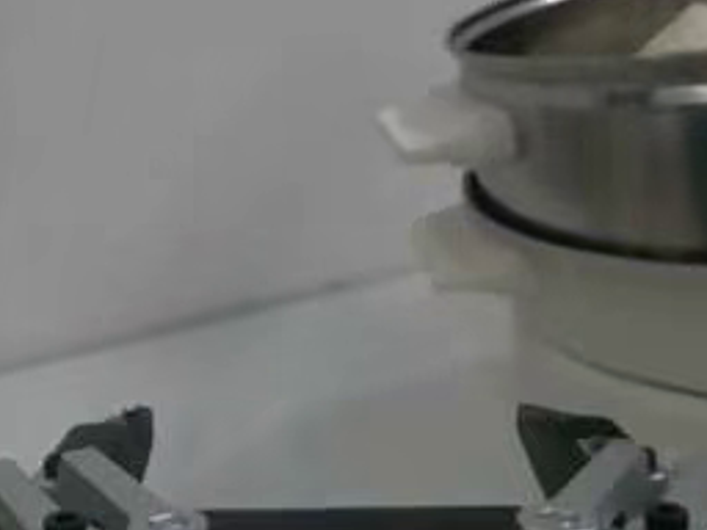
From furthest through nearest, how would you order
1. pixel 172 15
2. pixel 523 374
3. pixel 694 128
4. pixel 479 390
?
1. pixel 172 15
2. pixel 479 390
3. pixel 523 374
4. pixel 694 128

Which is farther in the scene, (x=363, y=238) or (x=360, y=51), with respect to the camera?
(x=363, y=238)

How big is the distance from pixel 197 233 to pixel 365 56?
0.624 feet

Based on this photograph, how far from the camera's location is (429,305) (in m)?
0.677

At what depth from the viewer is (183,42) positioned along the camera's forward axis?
2.177ft

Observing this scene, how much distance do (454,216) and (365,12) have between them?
291 millimetres

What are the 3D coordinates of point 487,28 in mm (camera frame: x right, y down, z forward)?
(67, -120, 460)

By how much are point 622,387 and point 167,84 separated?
42.9 centimetres

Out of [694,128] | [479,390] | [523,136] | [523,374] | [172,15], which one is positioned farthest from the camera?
[172,15]

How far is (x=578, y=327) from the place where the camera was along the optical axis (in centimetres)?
37.9

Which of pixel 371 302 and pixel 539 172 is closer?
pixel 539 172

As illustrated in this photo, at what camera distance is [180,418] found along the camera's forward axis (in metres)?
0.595

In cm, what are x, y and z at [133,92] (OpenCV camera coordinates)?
(-16.7, -13.0, 67.0)

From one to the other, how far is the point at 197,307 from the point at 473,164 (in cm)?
40.7

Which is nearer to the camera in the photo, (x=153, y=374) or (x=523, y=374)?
(x=523, y=374)

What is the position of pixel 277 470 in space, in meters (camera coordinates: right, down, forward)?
(-0.044, 0.115, 0.517)

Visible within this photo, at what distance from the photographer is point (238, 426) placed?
57.0cm

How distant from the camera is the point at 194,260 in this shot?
71.9cm

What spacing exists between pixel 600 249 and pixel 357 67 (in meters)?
0.383

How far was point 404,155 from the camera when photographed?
37.1cm

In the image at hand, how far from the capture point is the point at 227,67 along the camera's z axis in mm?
674

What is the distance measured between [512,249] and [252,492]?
214 mm

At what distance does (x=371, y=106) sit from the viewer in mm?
698
